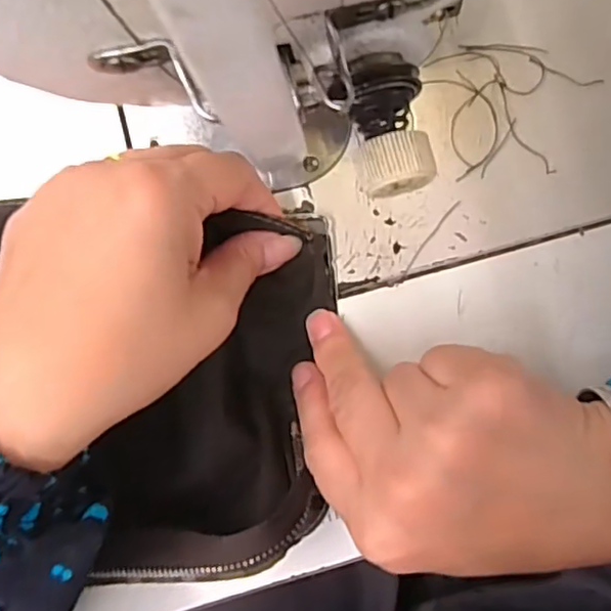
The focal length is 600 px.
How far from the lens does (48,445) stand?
0.657ft

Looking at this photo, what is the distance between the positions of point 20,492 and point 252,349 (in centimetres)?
10.4

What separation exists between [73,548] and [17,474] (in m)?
0.034

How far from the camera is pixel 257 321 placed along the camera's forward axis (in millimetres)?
274

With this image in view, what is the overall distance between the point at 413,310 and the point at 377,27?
0.505ft

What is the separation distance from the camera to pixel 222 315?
9.02 inches

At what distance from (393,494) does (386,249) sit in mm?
119

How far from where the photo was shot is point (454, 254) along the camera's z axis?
0.270 m

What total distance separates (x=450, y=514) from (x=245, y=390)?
10.8 centimetres

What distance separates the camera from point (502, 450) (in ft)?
0.601

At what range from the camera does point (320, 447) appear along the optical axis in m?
0.232

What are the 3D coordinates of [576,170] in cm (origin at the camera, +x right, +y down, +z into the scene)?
(12.8, -6.4, 26.4)

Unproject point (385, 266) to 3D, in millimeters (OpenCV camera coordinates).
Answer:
(38, -18, 273)

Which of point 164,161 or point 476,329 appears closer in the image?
point 164,161

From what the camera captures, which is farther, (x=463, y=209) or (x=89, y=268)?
(x=463, y=209)

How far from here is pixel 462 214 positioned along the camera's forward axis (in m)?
0.269

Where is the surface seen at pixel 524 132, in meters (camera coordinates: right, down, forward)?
(0.103, -0.082, 0.266)

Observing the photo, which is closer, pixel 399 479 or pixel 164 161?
pixel 399 479

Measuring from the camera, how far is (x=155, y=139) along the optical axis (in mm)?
287

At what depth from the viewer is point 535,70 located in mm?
264

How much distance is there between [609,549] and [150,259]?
0.180 metres

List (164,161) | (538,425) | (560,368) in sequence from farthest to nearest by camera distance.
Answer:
(560,368) → (164,161) → (538,425)

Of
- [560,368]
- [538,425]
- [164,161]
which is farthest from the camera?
[560,368]
